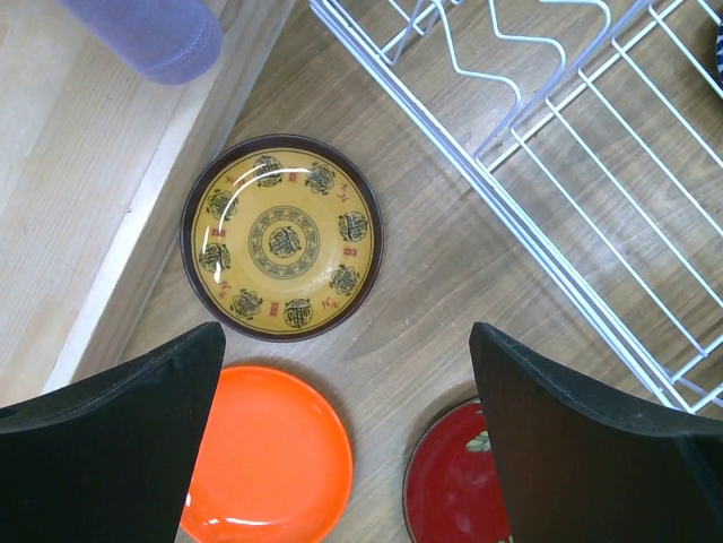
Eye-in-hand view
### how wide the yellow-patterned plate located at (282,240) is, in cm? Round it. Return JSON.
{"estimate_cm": 15}

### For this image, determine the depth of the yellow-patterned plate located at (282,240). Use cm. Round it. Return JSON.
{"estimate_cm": 34}

